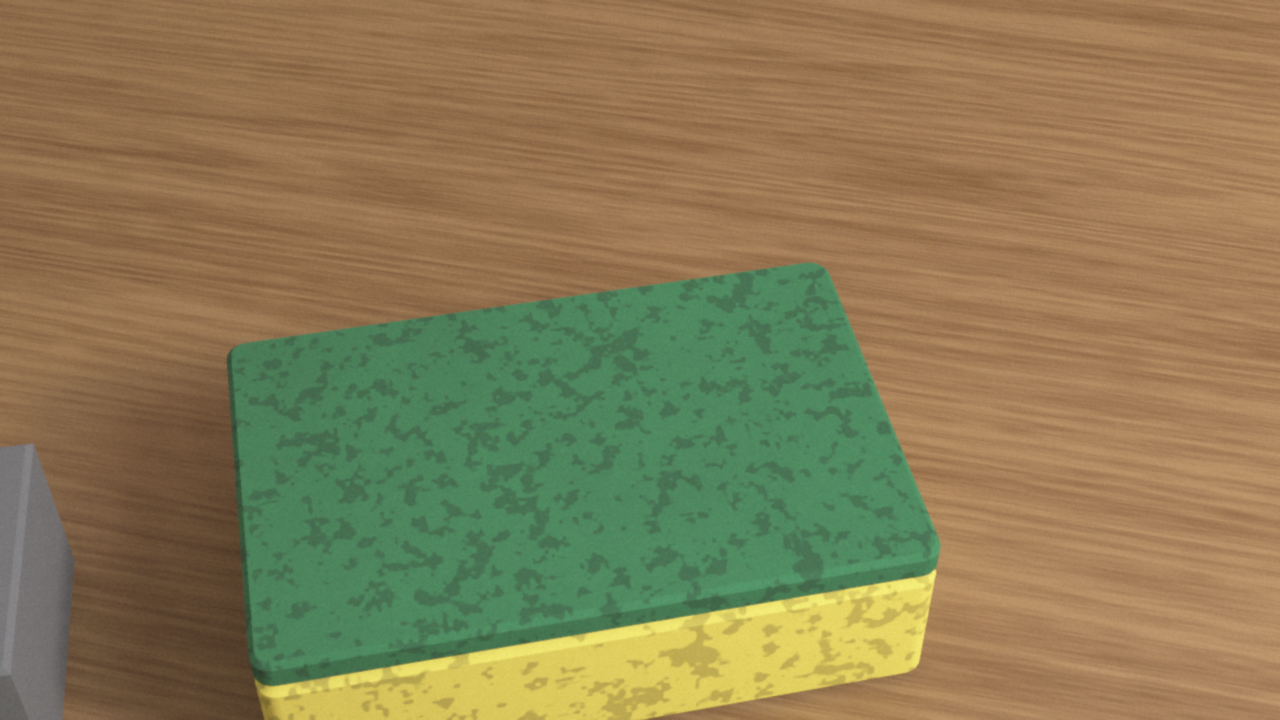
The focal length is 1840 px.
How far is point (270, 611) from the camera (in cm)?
28.6
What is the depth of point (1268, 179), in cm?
41.2
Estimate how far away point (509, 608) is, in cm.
28.6
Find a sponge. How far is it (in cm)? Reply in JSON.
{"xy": [576, 508], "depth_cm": 30.0}
